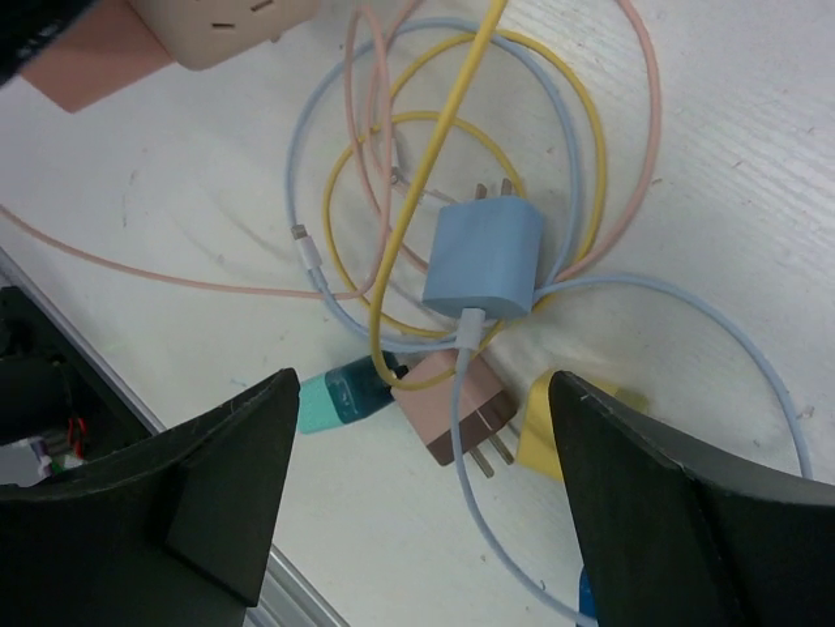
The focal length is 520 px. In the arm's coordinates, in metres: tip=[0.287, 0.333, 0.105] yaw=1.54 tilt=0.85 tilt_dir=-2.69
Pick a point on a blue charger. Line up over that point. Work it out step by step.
Blue charger: pixel (488, 238)
Going straight down, the gripper lands at: (524, 334)
Gap right in the picture ~ -0.003 m
Gap up in the picture ~ 0.043 m
Picture right, in the arm's axes = (cos(yaw), sin(yaw)) = (cos(1.54), sin(1.54)) = (0.031, 1.000)
Picture up, in the arm's axes = (-sin(yaw), cos(yaw)) = (-1.000, 0.031)
Move = gap right * picture right + gap up * picture up = -0.003 * (0.031, 1.000) + 0.043 * (-1.000, 0.031) = (-0.043, -0.002) m
Goal = tip + move = (0.287, 0.333) + (-0.043, -0.002) = (0.244, 0.331) m
Distance to move = sqrt((-0.043)**2 + (-0.002)**2) = 0.043 m
Already lined up (within 0.02 m)? 0.043 >= 0.02, so no
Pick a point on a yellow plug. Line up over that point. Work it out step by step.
Yellow plug: pixel (538, 444)
Going straight down, the gripper lands at: (524, 334)
Gap right in the picture ~ 0.014 m
Gap up in the picture ~ -0.041 m
Picture right, in the arm's axes = (cos(yaw), sin(yaw)) = (cos(1.54), sin(1.54)) = (0.031, 1.000)
Picture up, in the arm's axes = (-sin(yaw), cos(yaw)) = (-1.000, 0.031)
Move = gap right * picture right + gap up * picture up = 0.014 * (0.031, 1.000) + (-0.041) * (-1.000, 0.031) = (0.041, 0.013) m
Goal = tip + move = (0.287, 0.333) + (0.041, 0.013) = (0.328, 0.346) m
Distance to move = sqrt(0.041**2 + 0.013**2) = 0.043 m
Already lined up (within 0.02 m)? 0.043 >= 0.02, so no
